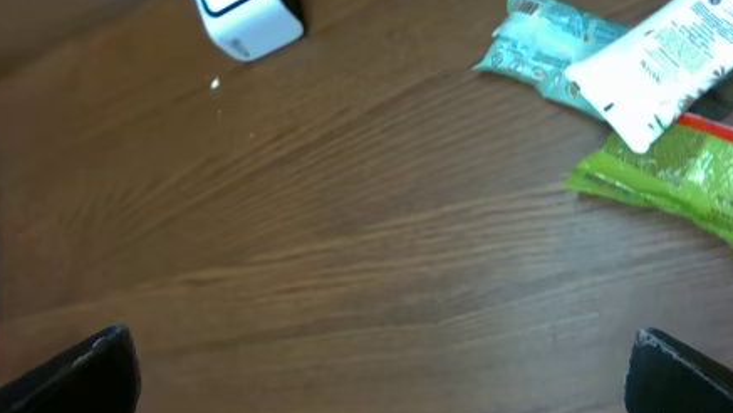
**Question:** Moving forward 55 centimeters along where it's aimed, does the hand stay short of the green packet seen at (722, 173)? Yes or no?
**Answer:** No.

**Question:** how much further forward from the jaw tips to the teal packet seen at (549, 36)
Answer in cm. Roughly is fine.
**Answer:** 35

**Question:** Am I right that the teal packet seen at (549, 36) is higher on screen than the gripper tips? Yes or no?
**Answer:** Yes.

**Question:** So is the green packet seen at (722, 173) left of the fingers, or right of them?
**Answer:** right

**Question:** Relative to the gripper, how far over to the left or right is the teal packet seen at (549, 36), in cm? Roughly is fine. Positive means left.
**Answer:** -13

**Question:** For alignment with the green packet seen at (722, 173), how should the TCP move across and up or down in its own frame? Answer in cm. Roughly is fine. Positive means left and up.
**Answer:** [-21, -8]

